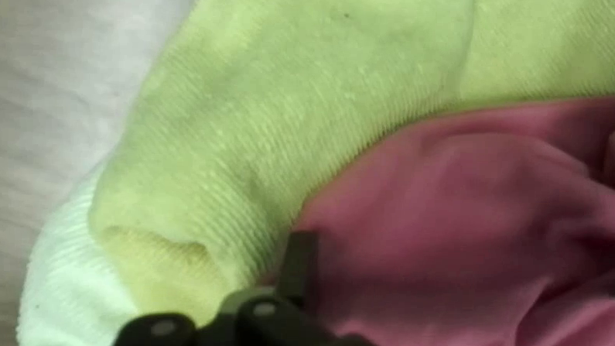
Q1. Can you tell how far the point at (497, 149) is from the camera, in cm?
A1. roughly 17.1 centimetres

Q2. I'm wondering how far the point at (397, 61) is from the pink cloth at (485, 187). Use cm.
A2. roughly 4.7 centimetres

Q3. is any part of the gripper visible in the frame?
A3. Yes, at the bottom edge.

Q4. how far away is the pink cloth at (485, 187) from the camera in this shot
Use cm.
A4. roughly 16.8 centimetres

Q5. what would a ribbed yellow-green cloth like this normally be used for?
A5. Probably wiping or cleaning.

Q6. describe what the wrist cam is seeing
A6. A close-up of yellow-green, dark pink and pale whitish-green fabric piled on a light greyish surface, with black gripper parts at the bottom.

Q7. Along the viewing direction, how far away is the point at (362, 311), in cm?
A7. roughly 15.7 centimetres

